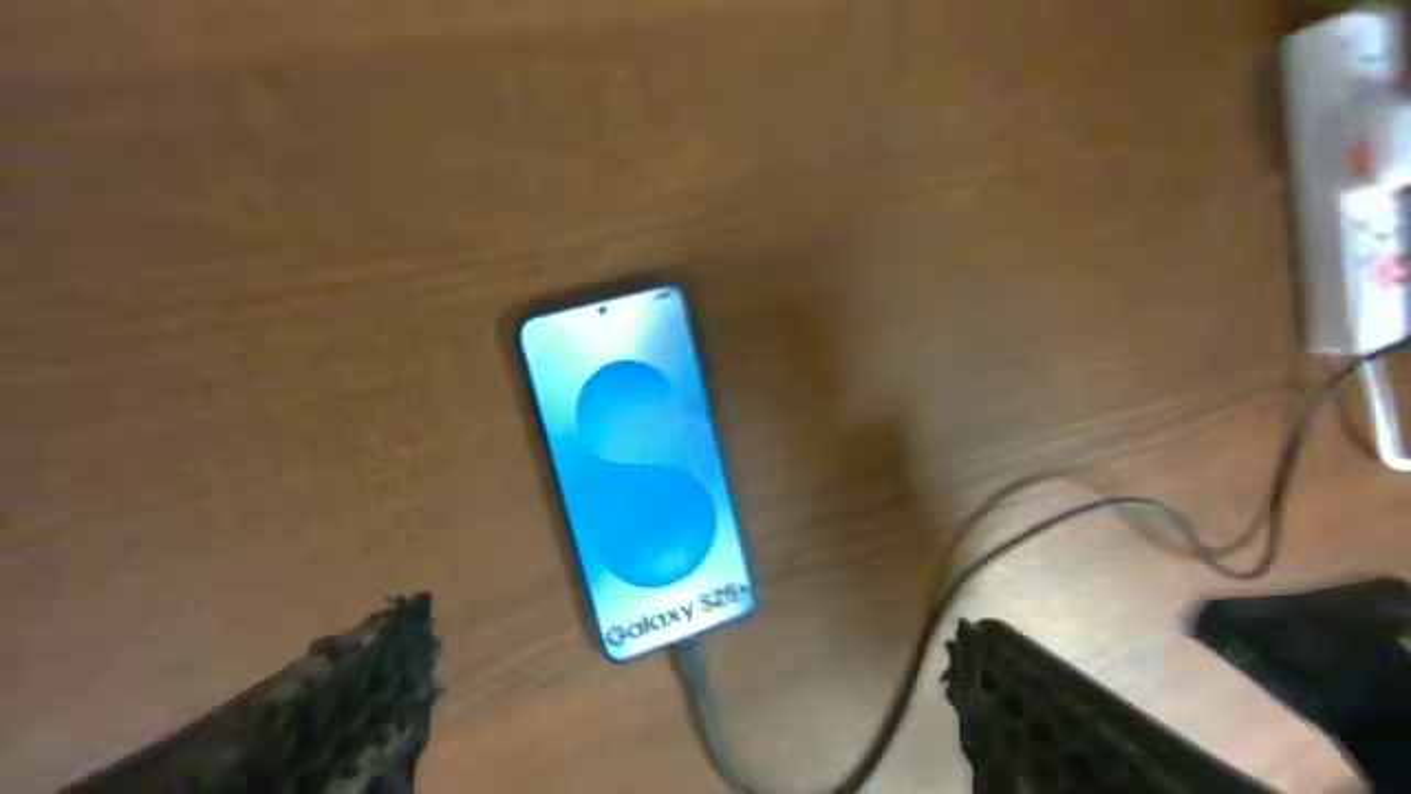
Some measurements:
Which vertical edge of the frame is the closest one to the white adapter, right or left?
right
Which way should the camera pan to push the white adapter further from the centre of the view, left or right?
left
